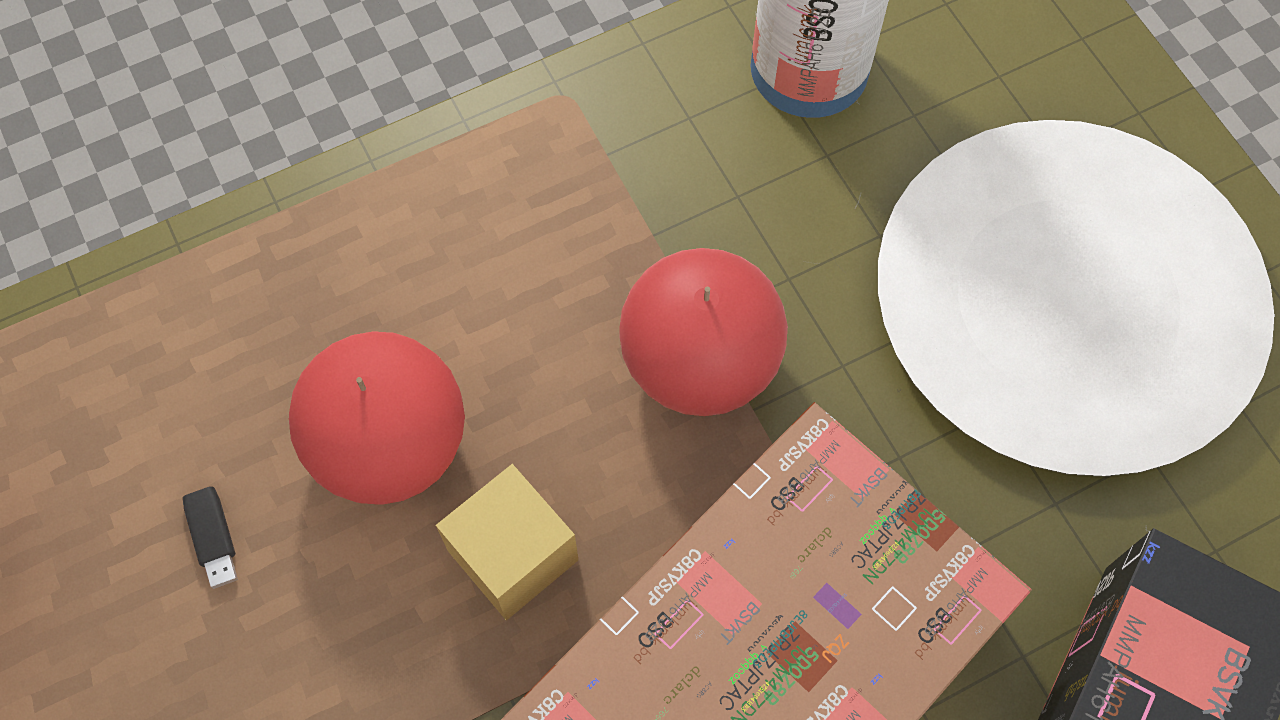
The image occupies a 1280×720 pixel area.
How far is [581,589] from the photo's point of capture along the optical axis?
2.167 feet

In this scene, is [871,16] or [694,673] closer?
[694,673]

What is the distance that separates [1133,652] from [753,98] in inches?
13.77

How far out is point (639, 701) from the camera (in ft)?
1.93

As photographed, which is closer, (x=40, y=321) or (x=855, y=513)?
(x=855, y=513)

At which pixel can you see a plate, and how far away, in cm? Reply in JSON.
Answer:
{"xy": [1075, 297], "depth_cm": 71.6}

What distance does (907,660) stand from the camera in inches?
23.35

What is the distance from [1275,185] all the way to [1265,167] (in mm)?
28

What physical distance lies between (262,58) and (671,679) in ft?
4.96

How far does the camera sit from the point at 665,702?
586 mm

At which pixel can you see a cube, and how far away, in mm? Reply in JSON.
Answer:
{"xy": [509, 541], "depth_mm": 624}

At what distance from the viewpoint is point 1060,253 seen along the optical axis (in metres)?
0.72

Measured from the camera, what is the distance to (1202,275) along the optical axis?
71.5cm

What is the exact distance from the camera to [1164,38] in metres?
1.92

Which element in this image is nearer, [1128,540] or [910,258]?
[1128,540]

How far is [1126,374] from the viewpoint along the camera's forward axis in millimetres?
699

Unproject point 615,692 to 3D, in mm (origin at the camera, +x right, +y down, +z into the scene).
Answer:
(-10, 138, 588)

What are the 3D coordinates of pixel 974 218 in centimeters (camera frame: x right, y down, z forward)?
(17.2, -7.3, 73.0)

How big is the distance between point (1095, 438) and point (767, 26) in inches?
10.21
